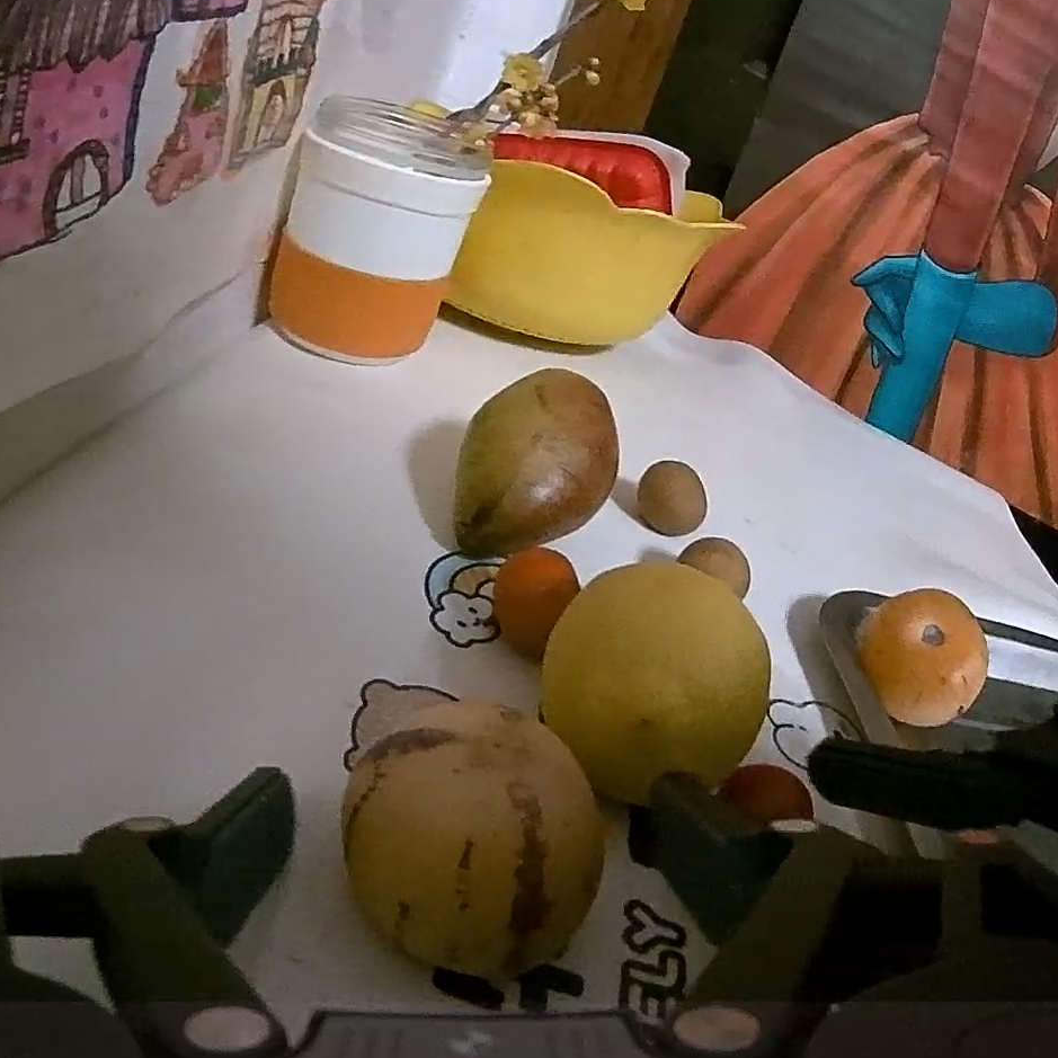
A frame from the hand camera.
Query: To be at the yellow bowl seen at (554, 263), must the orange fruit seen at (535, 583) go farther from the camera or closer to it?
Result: Farther.
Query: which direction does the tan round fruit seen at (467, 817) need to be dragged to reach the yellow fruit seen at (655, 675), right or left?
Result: Right.
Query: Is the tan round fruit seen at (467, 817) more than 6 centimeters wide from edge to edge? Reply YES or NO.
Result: NO.
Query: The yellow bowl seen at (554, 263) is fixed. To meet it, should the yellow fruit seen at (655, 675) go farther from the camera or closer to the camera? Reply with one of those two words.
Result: Farther.
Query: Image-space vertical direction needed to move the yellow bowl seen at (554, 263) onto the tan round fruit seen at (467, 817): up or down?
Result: Down.
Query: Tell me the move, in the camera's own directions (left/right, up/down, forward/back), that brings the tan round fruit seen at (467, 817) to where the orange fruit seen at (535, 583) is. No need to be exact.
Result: 2 centimeters to the right, 4 centimeters up, 9 centimeters forward.
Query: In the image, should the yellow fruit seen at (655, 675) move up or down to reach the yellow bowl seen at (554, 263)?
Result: Up.
